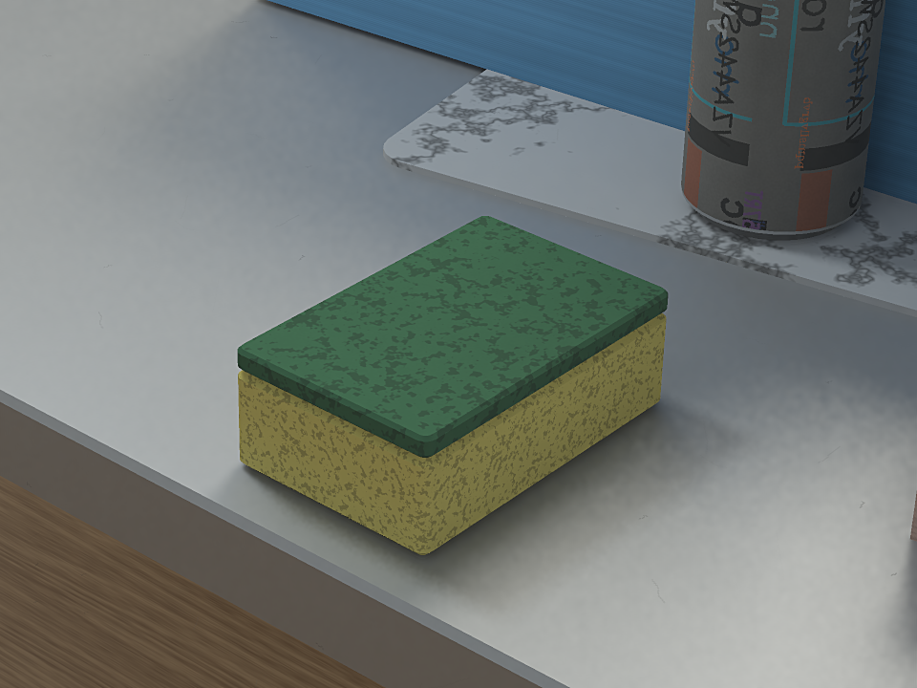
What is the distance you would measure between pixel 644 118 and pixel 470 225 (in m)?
0.149

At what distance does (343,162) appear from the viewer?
30.62 inches

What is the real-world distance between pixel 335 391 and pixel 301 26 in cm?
29.2

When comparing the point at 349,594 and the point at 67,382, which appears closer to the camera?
the point at 349,594

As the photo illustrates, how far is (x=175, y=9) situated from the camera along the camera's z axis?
875 mm

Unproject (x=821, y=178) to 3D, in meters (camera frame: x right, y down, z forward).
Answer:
(0.103, -0.047, 0.725)

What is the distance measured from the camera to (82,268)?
717 millimetres

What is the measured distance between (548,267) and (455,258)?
2.4cm

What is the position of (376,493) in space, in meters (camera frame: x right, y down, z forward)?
(-0.019, 0.035, 0.601)

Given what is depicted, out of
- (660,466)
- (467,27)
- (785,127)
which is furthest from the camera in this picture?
(467,27)

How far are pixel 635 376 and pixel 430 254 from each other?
0.203 ft

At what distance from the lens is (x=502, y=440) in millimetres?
608

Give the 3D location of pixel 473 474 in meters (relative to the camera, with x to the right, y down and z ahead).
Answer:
(0.003, 0.031, 0.603)

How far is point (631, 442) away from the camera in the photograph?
2.122 feet

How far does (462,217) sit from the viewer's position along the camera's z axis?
0.749 m

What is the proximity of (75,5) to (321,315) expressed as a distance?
0.286 metres

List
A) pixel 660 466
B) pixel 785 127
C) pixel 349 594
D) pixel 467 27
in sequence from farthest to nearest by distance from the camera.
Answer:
pixel 467 27 > pixel 785 127 > pixel 660 466 > pixel 349 594

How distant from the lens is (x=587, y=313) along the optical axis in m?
0.634

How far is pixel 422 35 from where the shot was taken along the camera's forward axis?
844 millimetres

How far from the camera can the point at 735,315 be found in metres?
0.704

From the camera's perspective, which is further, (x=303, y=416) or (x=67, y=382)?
(x=67, y=382)

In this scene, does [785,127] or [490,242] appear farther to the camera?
[785,127]

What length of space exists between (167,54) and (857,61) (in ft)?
0.804
